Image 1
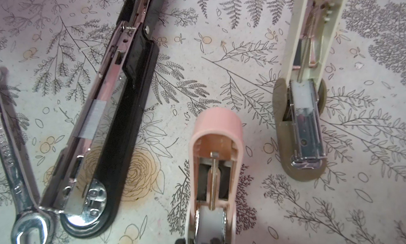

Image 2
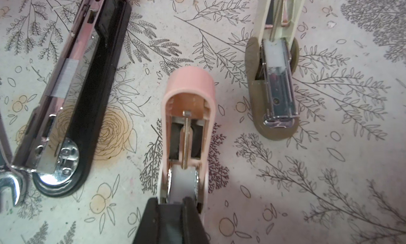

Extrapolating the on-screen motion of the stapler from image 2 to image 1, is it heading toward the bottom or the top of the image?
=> the bottom
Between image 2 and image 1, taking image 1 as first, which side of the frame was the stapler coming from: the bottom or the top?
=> the bottom
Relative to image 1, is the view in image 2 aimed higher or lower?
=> lower
